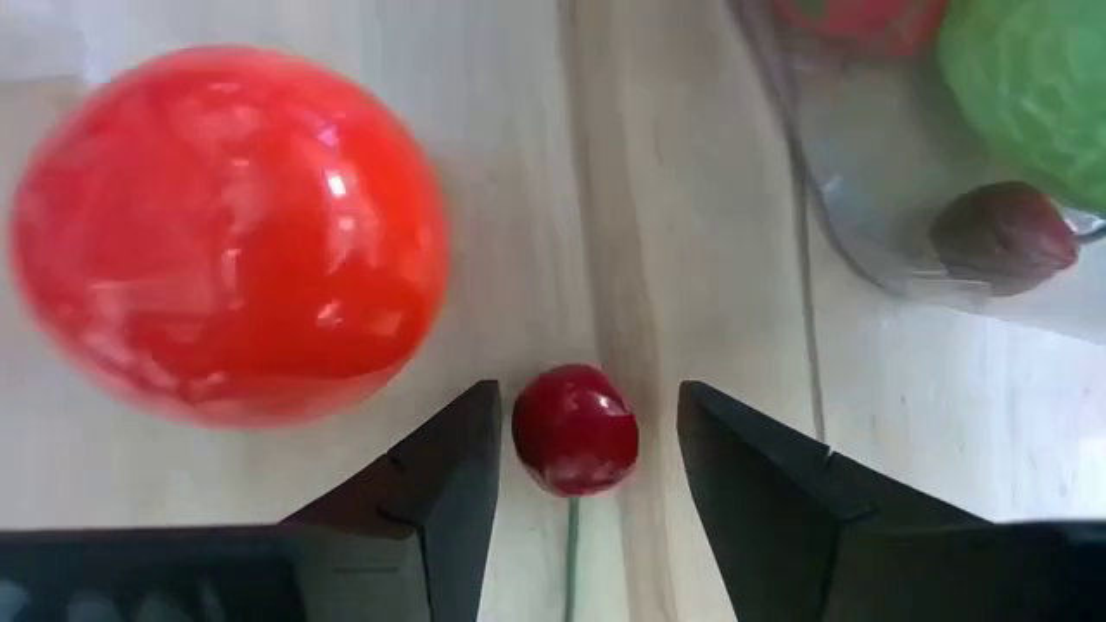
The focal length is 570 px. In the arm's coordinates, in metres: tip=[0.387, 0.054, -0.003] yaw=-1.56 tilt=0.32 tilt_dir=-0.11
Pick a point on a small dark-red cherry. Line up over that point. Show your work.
Small dark-red cherry: pixel (574, 425)
Spot straight below the gripper: (605, 404)
Error right in the image ≈ -0.007 m
Error up in the image ≈ -0.001 m
Image right, in the arm's axes = (cos(yaw), sin(yaw)) = (cos(-1.56), sin(-1.56)) = (0.011, -1.000)
Image up, in the arm's axes = (-sin(yaw), cos(yaw)) = (1.000, 0.011)
Move = error right * image right + error up * image up = -0.007 * (0.011, -1.000) + (-0.001) * (1.000, 0.011) = (-0.001, 0.007) m
New position = tip + move = (0.387, 0.054) + (-0.001, 0.007) = (0.386, 0.061) m
Distance to move = sqrt((-0.001)^2 + 0.007^2) = 0.007 m
Lined up before moving (within 0.02 m)? 0.007 < 0.02, so yes
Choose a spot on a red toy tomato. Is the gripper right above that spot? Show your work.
Red toy tomato: pixel (227, 234)
Spot straight below the gripper: (605, 404)
Error right in the image ≈ -0.050 m
Error up in the image ≈ 0.029 m
Image right, in the arm's axes = (cos(yaw), sin(yaw)) = (cos(-1.56), sin(-1.56)) = (0.011, -1.000)
Image up, in the arm's axes = (-sin(yaw), cos(yaw)) = (1.000, 0.011)
Move = error right * image right + error up * image up = -0.050 * (0.011, -1.000) + 0.029 * (1.000, 0.011) = (0.028, 0.050) m
New position = tip + move = (0.387, 0.054) + (0.028, 0.050) = (0.415, 0.104) m
Distance to move = sqrt(0.028^2 + 0.050^2) = 0.057 m
Lined up (within 0.02 m)? 0.057 >= 0.02, so no
